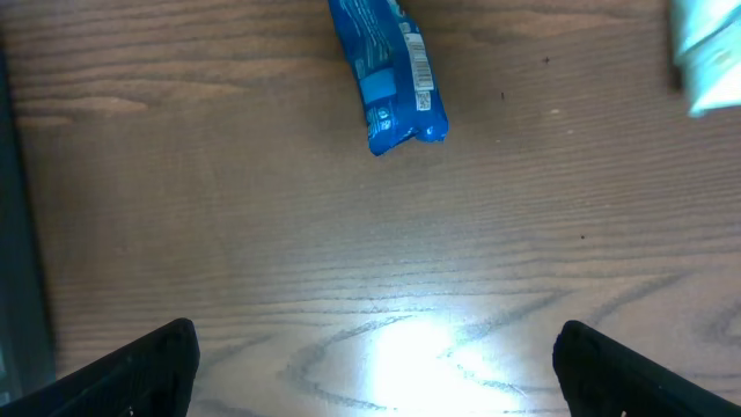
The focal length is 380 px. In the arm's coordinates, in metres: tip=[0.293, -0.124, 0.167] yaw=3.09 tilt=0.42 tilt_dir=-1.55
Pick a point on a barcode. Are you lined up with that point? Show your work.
Barcode: pixel (415, 45)
Going straight down, the gripper lands at: (379, 247)
Gap right in the picture ≈ 0.020 m
Gap up in the picture ≈ 0.131 m
Picture right, in the arm's axes = (cos(yaw), sin(yaw)) = (cos(3.09), sin(3.09)) = (-0.999, 0.052)
Picture up, in the arm's axes = (-sin(yaw), cos(yaw)) = (-0.052, -0.999)
Move = gap right · picture right + gap up · picture up = 0.020 · (-0.999, 0.052) + 0.131 · (-0.052, -0.999) = (-0.027, -0.130) m
Target = tip + move = (0.293, -0.124) + (-0.027, -0.130) = (0.266, -0.254) m
Distance to move = √((-0.027)² + (-0.130)²) = 0.133 m
Lined up (within 0.02 m)? 0.133 ≥ 0.02, so no
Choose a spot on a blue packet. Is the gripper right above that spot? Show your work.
Blue packet: pixel (379, 35)
Going straight down, the gripper lands at: (379, 247)
Gap right in the picture ≈ -0.002 m
Gap up in the picture ≈ 0.137 m
Picture right, in the arm's axes = (cos(yaw), sin(yaw)) = (cos(3.09), sin(3.09)) = (-0.999, 0.052)
Picture up, in the arm's axes = (-sin(yaw), cos(yaw)) = (-0.052, -0.999)
Move = gap right · picture right + gap up · picture up = -0.002 · (-0.999, 0.052) + 0.137 · (-0.052, -0.999) = (-0.005, -0.137) m
Target = tip + move = (0.293, -0.124) + (-0.005, -0.137) = (0.288, -0.261) m
Distance to move = √((-0.005)² + (-0.137)²) = 0.137 m
Lined up (within 0.02 m)? 0.137 ≥ 0.02, so no
